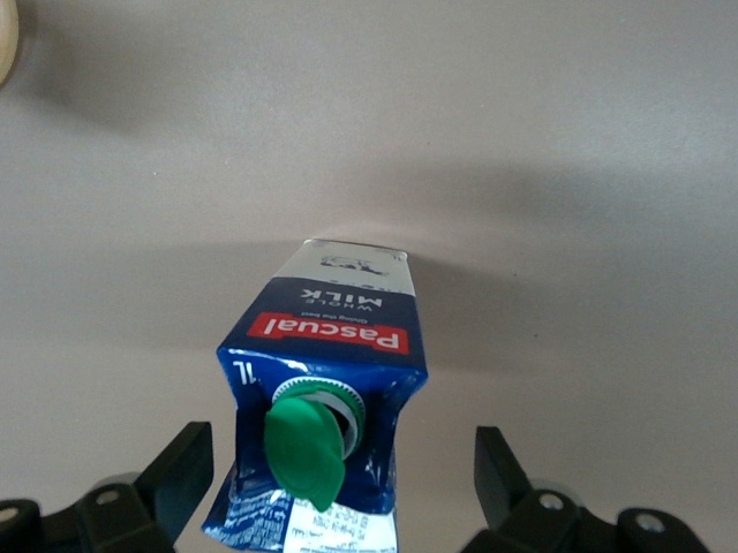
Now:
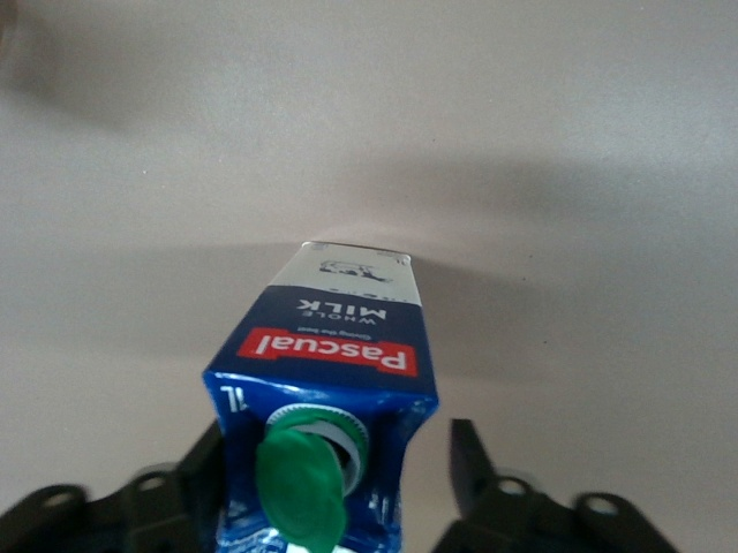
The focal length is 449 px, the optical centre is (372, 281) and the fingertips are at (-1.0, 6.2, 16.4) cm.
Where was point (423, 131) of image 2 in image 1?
[419, 135]
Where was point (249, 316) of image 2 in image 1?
[257, 302]
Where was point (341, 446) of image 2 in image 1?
[341, 414]
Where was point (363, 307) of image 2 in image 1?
[361, 296]
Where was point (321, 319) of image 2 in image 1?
[322, 306]
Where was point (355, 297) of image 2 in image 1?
[354, 288]
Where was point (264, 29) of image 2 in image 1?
[269, 39]
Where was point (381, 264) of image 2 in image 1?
[378, 259]
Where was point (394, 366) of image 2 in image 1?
[388, 346]
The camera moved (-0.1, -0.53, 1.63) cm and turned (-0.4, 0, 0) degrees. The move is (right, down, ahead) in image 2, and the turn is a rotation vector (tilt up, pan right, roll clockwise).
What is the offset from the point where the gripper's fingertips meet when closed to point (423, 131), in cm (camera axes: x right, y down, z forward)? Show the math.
Same point in image 1: (419, 135)
Lens distortion: small
Corrected for the turn = (419, 135) rotated by (0.4, 0, 0) degrees = (419, 132)
Disparity in x = 419 - 423 = -4 px, too small to triangulate
Depth: about 28.9 cm
Right of the camera = (x - centre x) * depth / focal length = (423 - 372) * 28.9 / 449 = 3.3 cm
Down from the camera = (y - centre y) * depth / focal length = (131 - 281) * 28.9 / 449 = -9.7 cm
Offset = (right, down, depth) - fingertips = (3.3, -9.7, 28.9) - (-1.0, 6.2, 16.4) = (4.3, -15.9, 12.5) cm
Between the fingers? no
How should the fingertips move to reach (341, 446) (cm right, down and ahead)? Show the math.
Same point in image 1: (341, 414)
Lens distortion: small
Corrected for the turn = (341, 414) rotated by (0.4, 0, 0) degrees = (341, 411)
Disparity in y = 411 - 446 = -35 px
Pixels from centre = 411 - 281 = 130 px
Depth = (focal length * move down - pixels from centre * move ahead) / disparity = (449 * (-0.53) - 130 * 1.63) / (-35) = (-237.97 - 211.9) / (-35) = -449.87 / (-35) = 12.9 cm
Right of the camera = (x - centre x) * depth / focal length = (341 - 372) * 12.9 / 449 = -0.9 cm
Down from the camera = (y - centre y) * depth / focal length = (446 - 281) * 12.9 / 449 = 4.7 cm
Offset = (right, down, depth) - fingertips = (-0.9, 4.7, 12.9) - (-1.0, 6.2, 16.4) = (0.1, -1.5, -3.5) cm
Between the fingers? maybe
